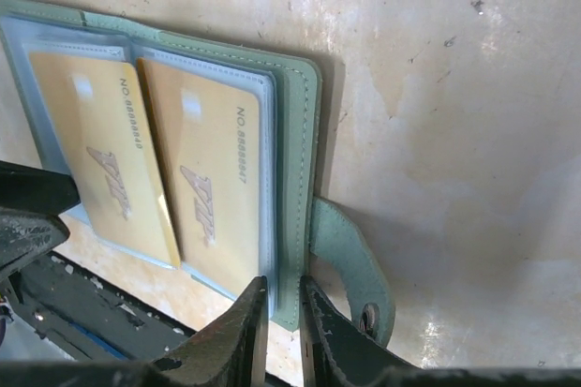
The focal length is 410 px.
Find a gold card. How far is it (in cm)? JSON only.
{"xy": [89, 86], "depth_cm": 14.3}
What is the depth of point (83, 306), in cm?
28.9
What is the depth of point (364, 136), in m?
0.11
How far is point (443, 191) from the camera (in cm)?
10.5
